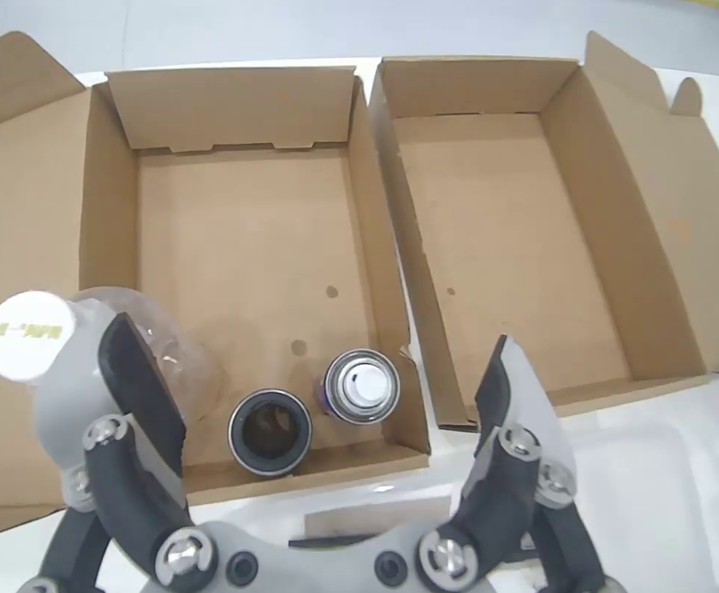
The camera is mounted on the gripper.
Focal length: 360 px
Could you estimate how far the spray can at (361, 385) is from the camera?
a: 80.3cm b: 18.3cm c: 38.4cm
b
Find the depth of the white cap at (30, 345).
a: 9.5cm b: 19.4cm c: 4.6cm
a
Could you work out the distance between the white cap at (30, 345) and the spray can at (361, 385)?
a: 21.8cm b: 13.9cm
b
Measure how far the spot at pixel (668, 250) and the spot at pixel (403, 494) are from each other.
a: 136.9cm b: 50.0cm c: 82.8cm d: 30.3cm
d
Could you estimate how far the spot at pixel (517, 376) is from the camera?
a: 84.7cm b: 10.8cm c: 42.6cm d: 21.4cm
b
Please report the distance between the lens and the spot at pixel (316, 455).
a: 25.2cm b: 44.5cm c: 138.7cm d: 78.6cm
a
